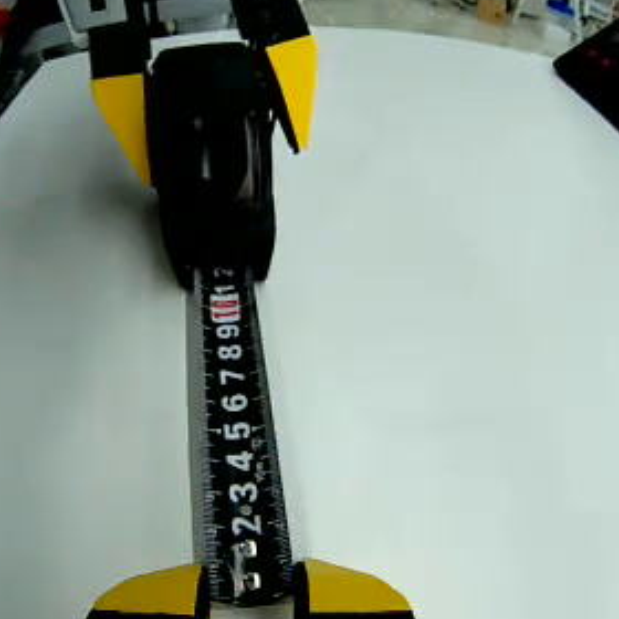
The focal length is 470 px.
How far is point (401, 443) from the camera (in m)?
0.148
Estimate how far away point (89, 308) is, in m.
0.191
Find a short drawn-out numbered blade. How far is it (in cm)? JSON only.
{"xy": [244, 544], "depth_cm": 11.8}
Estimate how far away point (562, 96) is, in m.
0.335
